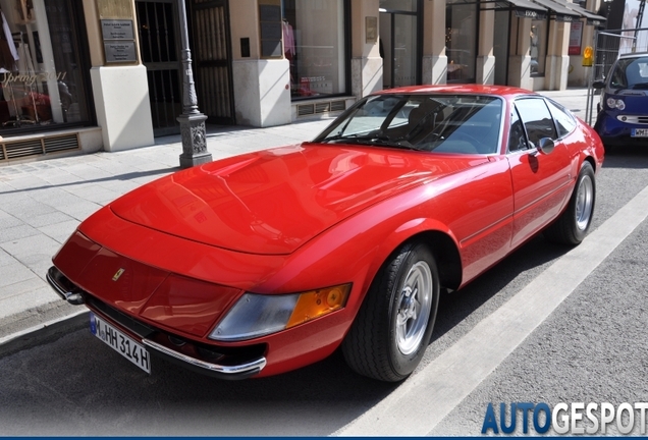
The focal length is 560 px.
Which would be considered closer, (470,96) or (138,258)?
(138,258)

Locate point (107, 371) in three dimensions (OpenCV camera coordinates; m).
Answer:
(-1.22, 0.85, 3.15)

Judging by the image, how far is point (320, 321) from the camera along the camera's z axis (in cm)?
242

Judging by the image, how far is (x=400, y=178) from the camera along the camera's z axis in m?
3.20

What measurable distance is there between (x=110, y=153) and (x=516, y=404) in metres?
8.49

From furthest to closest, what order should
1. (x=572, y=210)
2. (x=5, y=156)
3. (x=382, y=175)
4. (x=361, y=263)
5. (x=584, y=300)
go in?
1. (x=5, y=156)
2. (x=572, y=210)
3. (x=584, y=300)
4. (x=382, y=175)
5. (x=361, y=263)

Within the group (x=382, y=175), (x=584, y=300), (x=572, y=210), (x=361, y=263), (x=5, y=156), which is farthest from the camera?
(x=5, y=156)

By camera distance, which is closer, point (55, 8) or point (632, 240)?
point (632, 240)

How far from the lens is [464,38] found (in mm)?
19109

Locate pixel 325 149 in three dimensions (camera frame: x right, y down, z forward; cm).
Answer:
(1, -52, 409)

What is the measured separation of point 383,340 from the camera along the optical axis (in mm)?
2646

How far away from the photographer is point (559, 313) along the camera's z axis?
3.72 m

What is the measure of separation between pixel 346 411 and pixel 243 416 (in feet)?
1.66

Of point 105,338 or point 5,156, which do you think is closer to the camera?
point 105,338

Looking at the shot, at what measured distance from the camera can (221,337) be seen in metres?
2.26

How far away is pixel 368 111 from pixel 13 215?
417 centimetres

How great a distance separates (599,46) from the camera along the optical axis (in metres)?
13.0

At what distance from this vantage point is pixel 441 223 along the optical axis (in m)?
3.02

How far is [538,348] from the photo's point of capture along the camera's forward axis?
326 cm

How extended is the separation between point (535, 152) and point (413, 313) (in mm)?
1834

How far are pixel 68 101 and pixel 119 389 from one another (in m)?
8.12

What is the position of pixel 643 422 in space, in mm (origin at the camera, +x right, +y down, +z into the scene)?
(1499, 949, 2621)

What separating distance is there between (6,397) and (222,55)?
408 inches
